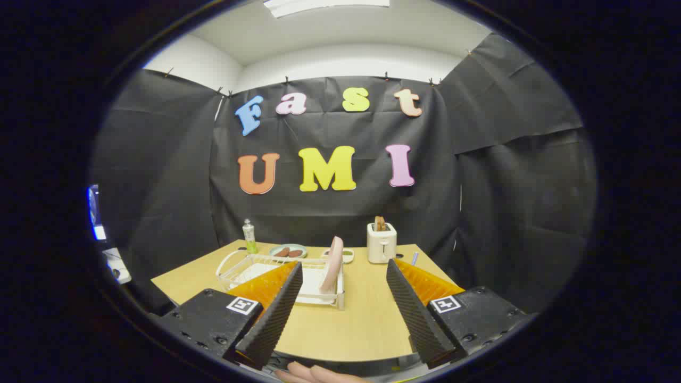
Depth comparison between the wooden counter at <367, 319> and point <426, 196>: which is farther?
point <426, 196>
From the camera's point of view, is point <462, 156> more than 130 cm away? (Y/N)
N
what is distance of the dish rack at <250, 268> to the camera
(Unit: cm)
56.0
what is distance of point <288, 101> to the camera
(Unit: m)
1.001
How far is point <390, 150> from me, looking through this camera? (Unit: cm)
100.5
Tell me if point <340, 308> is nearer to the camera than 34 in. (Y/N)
Y
